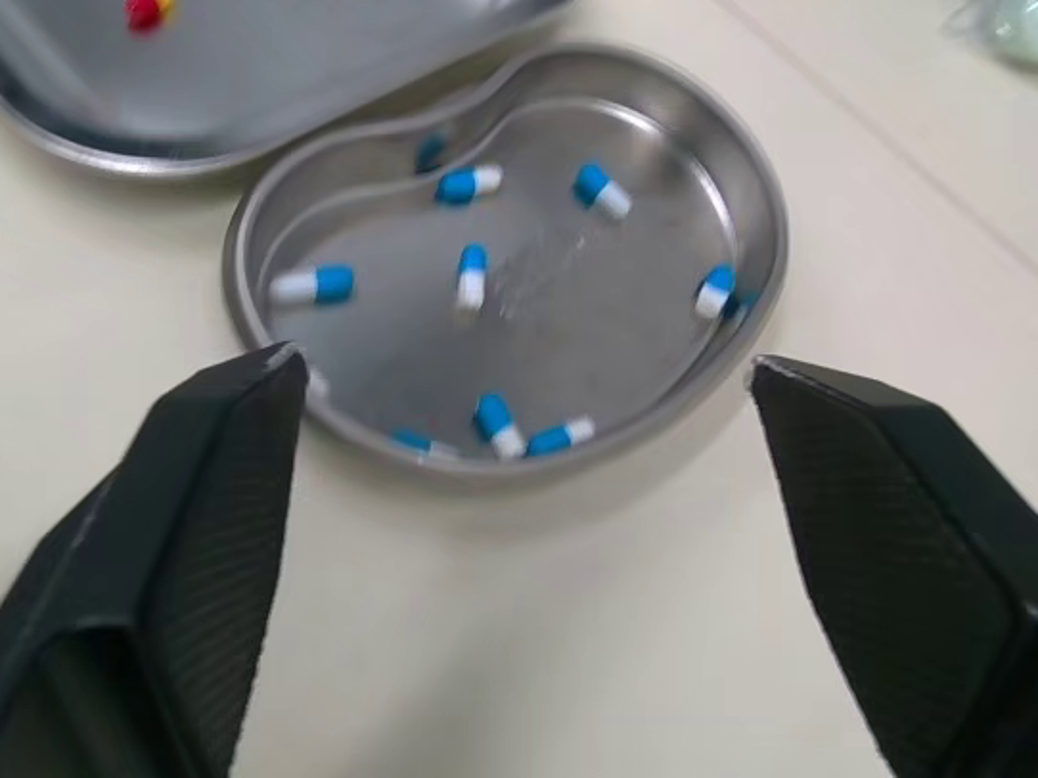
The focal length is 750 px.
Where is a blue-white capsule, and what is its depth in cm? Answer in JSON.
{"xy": [596, 188], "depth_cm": 24.6}
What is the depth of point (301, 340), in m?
0.20
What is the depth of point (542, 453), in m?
0.19
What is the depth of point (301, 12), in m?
0.26
